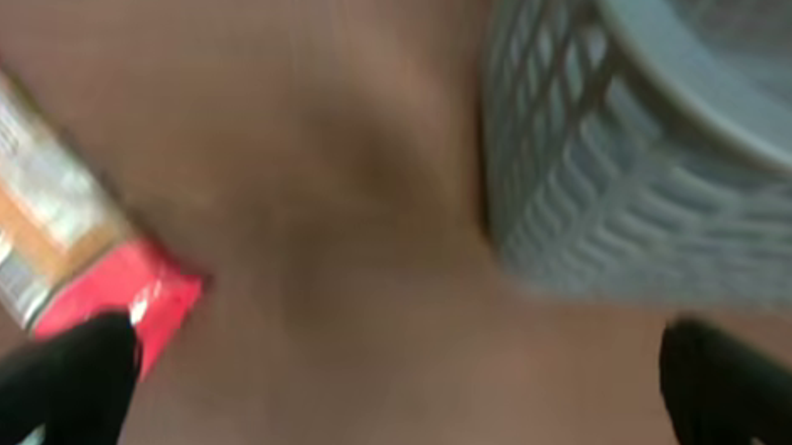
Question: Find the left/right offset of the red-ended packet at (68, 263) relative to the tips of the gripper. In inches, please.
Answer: Estimate: 7.6 in to the left.

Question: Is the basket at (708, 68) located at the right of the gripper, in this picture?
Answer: yes

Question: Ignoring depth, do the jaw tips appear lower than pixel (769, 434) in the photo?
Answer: No.

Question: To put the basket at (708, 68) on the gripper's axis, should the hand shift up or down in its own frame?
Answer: The gripper should go up.

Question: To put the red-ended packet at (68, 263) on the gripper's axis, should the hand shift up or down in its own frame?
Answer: Move down.

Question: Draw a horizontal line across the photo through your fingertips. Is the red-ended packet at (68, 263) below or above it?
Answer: The red-ended packet at (68, 263) appears above the fingertips in the photo.

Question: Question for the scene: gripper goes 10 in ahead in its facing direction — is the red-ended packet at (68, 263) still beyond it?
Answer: no

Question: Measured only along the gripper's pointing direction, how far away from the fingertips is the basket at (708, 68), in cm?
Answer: 6.1 cm more.

